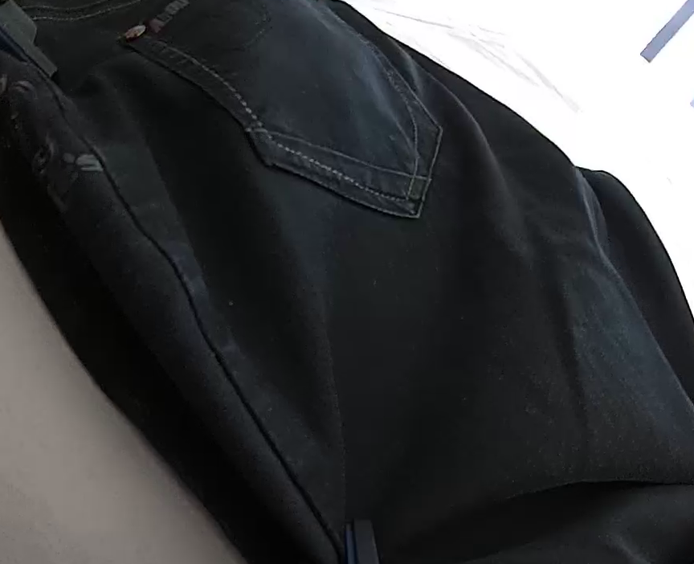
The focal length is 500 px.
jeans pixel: (412, 299)
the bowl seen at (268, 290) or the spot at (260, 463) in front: no bowl visible
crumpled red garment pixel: crumpled red garment not found
